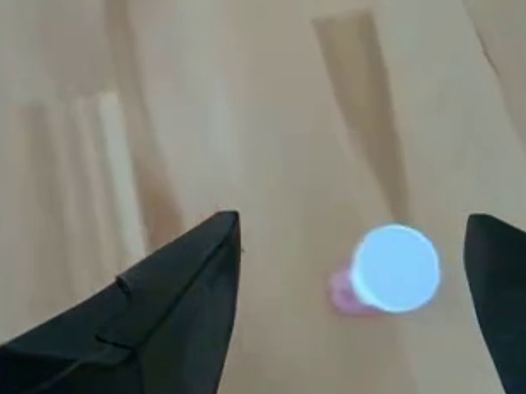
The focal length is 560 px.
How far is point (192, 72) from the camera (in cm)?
25.3
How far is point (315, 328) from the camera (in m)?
0.223
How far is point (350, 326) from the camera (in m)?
0.226
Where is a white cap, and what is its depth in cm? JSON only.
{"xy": [395, 265], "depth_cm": 17.0}
